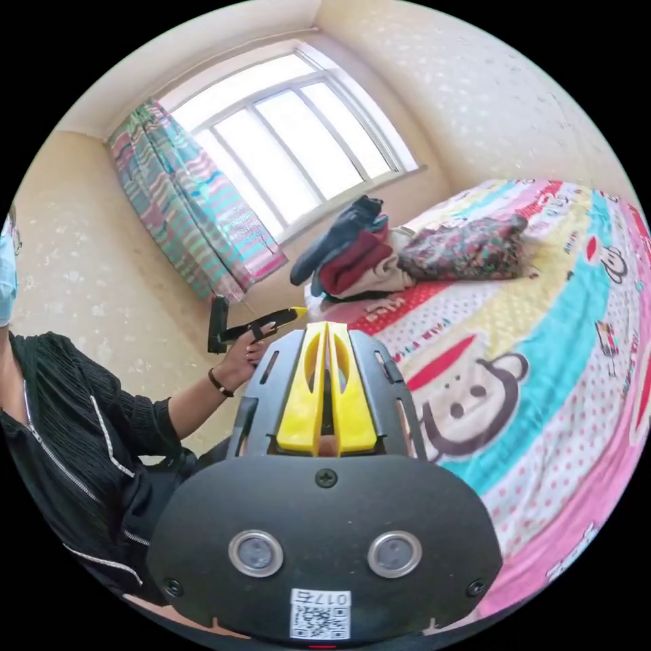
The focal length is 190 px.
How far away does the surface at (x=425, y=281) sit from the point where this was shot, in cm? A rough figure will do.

43 cm.

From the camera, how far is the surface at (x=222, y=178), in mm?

830 mm.

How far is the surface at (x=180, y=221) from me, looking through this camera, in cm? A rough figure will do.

78 cm.

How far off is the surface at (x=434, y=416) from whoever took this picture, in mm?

196 mm.

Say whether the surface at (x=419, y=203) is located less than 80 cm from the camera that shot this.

Nope.

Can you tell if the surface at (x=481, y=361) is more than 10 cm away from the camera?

Yep.

